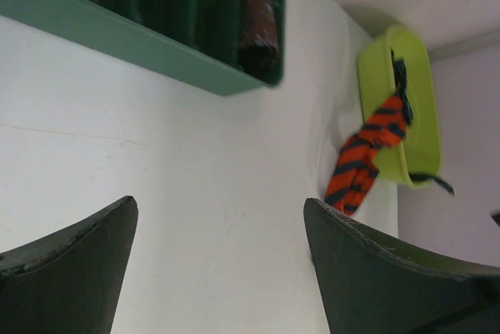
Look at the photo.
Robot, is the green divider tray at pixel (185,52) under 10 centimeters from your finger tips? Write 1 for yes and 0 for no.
0
